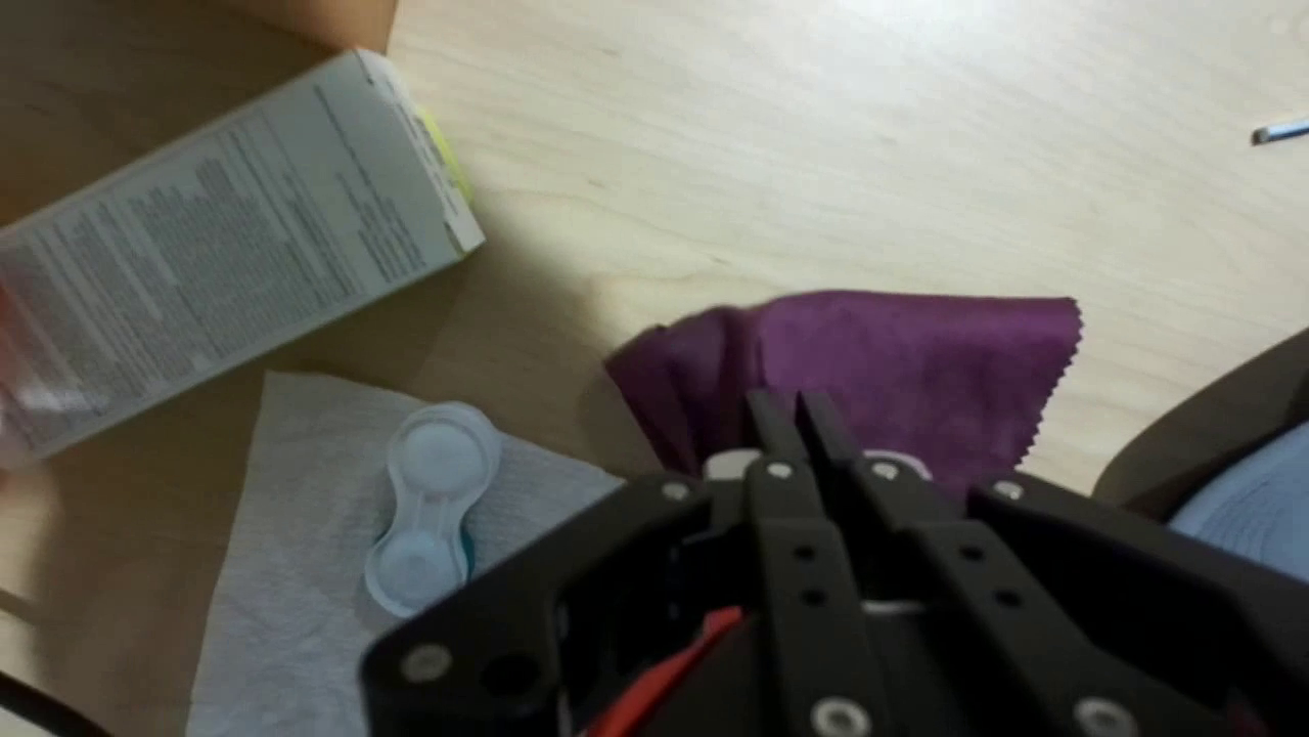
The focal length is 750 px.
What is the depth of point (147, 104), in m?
0.199
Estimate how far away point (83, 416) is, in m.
0.186
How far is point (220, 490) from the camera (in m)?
0.228
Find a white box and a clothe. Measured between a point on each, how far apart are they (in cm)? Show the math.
White box: at (236, 235), depth ≈ 17.6 cm
Clothe: at (910, 359), depth ≈ 20.4 cm
Gap in the image plane ≈ 17.0 cm
Depth gap = 20.4 - 17.6 = 2.8 cm
Distance = sqrt(gap in the image plane^2 + depth gap^2) = sqrt(17.0^2 + 2.8^2) = 17.2 cm
